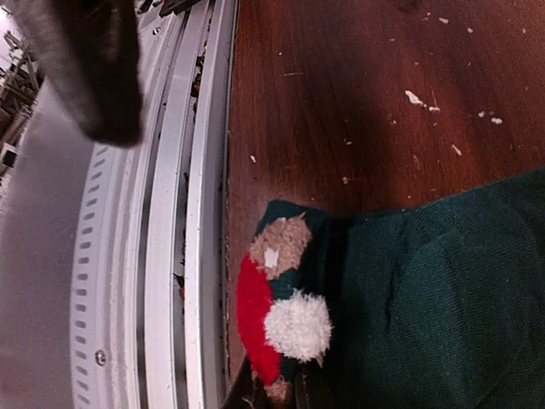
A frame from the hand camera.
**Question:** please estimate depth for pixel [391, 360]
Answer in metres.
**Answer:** about 0.077 m

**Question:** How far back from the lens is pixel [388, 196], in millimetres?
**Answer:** about 102 mm

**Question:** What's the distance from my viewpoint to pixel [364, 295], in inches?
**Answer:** about 3.5 in

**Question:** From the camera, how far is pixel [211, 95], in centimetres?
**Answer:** about 16.7 cm

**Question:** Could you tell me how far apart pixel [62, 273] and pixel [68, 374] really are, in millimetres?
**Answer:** about 81 mm

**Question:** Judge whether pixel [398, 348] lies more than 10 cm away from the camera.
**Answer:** no

